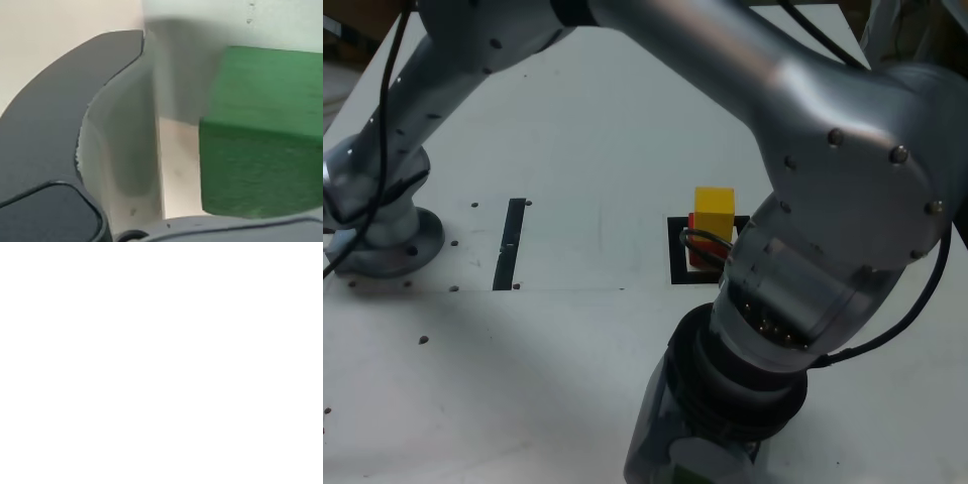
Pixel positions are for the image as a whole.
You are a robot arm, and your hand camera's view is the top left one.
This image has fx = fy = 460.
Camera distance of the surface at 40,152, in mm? 82 mm
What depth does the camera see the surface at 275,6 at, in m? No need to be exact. 0.14 m
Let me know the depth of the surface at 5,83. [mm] 196 mm
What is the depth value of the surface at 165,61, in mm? 163 mm
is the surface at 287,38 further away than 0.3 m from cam no
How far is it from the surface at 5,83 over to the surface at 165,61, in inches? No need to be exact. 3 in
